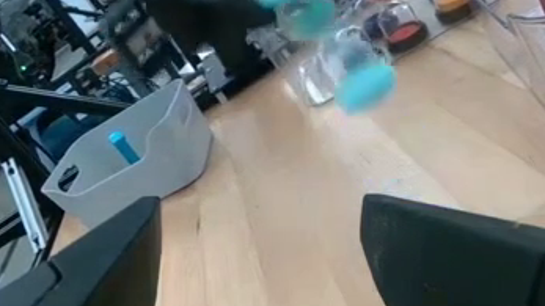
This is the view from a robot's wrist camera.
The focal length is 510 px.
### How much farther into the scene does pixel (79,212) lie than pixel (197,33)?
24cm

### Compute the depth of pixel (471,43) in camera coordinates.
49cm

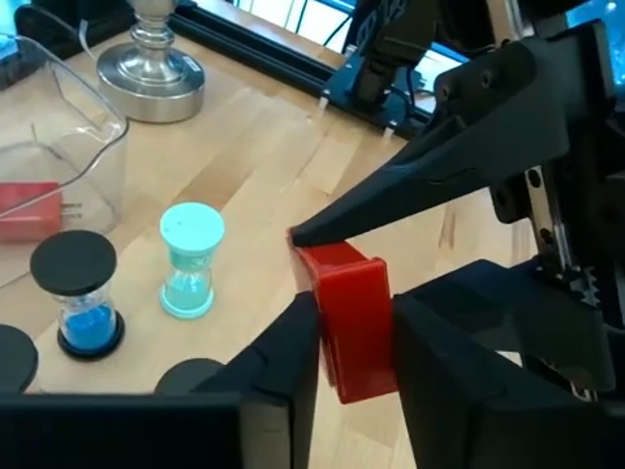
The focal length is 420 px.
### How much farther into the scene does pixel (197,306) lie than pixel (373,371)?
25cm

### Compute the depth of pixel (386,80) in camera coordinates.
60cm

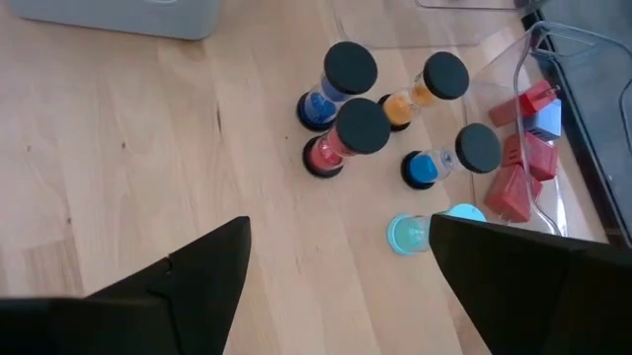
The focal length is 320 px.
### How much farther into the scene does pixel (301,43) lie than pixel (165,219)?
8cm

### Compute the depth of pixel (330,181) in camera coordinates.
34cm

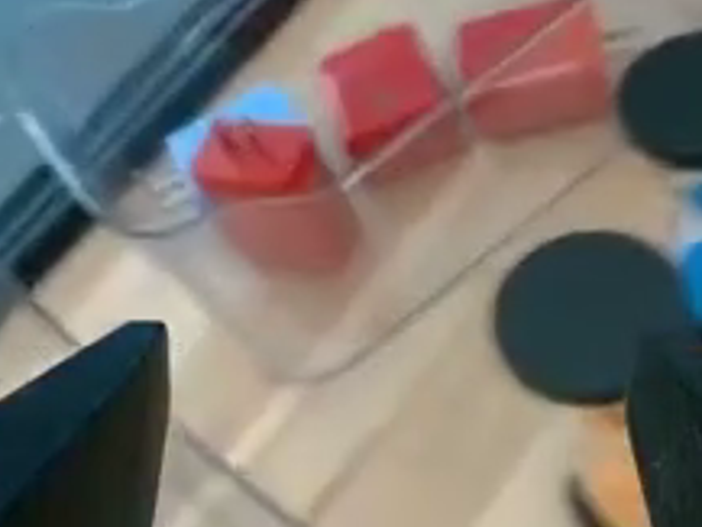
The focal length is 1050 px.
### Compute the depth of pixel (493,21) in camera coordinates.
43cm

